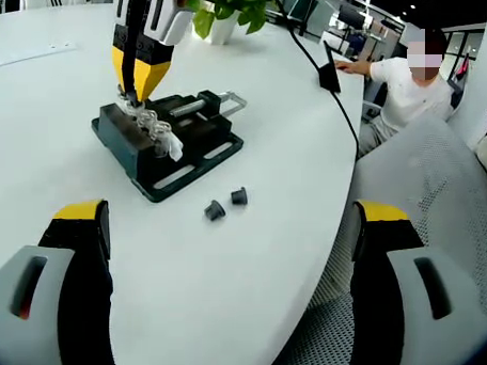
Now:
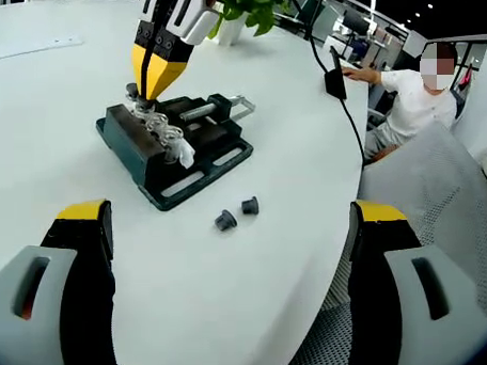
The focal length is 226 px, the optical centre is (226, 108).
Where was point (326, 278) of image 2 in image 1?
[317, 269]
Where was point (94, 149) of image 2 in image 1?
[90, 148]
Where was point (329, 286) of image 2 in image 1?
[322, 276]
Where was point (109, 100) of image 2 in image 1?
[103, 101]
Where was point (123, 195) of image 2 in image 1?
[118, 191]
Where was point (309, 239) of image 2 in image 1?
[300, 229]
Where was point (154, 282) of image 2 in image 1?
[146, 270]
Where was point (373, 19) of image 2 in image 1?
[368, 13]
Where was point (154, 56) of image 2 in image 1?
[137, 59]
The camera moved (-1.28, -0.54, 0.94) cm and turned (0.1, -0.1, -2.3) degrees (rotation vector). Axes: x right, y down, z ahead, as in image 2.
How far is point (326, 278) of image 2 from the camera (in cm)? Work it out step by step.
Same point in image 1: (317, 269)
Lens distortion: too large to triangulate
Depth ≈ 15.6 cm
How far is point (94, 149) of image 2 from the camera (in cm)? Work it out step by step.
Same point in image 1: (90, 148)
Lens distortion: too large to triangulate
Depth ≈ 20.7 cm
